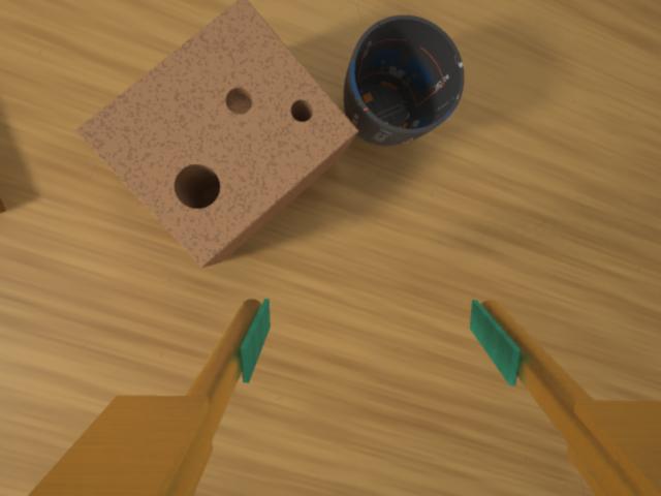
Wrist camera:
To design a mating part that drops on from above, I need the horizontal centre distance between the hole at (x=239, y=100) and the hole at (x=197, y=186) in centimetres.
4 centimeters

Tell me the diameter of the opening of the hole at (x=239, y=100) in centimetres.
1 centimeter

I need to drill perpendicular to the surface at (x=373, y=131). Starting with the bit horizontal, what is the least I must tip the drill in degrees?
3 deg

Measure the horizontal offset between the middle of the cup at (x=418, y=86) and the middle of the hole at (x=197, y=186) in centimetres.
9 centimeters

